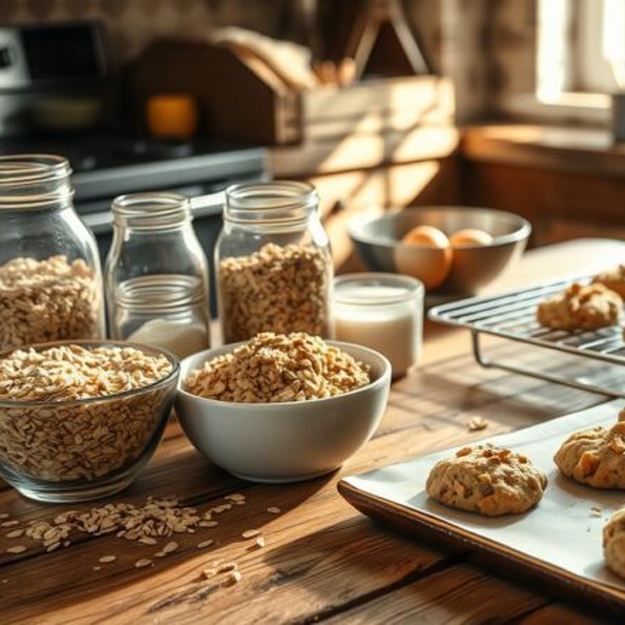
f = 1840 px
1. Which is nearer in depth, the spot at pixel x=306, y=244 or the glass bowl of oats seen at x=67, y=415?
the glass bowl of oats seen at x=67, y=415
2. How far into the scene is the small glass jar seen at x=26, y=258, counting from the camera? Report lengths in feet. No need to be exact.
about 4 feet
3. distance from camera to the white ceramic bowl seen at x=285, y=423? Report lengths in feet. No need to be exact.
about 4 feet
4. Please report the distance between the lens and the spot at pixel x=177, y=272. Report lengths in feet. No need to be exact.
about 4 feet
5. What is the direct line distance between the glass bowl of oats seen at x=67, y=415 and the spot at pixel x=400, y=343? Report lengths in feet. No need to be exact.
about 1 foot
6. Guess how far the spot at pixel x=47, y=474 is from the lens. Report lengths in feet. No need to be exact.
about 4 feet
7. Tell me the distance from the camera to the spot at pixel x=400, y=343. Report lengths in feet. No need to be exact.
about 5 feet
